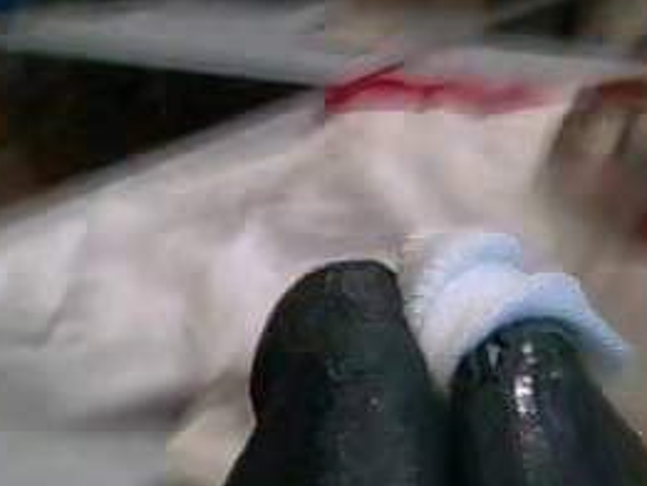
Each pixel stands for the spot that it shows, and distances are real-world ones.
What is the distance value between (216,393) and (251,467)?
1.359 feet

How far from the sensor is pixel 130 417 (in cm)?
52.7

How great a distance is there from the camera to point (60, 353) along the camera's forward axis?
54.3cm

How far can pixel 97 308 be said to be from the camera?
22.55 inches

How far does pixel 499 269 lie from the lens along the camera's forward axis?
0.294 ft

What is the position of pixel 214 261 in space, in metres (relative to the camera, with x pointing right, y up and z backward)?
(-0.060, -0.011, -0.555)

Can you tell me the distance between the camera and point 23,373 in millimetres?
543

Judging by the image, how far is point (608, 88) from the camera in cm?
48.8

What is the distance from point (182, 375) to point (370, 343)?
0.453m

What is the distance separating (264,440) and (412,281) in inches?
0.95

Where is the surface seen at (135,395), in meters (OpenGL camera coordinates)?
(-0.099, -0.080, -0.528)

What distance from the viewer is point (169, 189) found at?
74.8cm

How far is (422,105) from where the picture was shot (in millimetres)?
608

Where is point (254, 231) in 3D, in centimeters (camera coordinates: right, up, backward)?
(-4.0, 0.6, -57.9)

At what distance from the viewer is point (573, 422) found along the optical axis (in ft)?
0.224
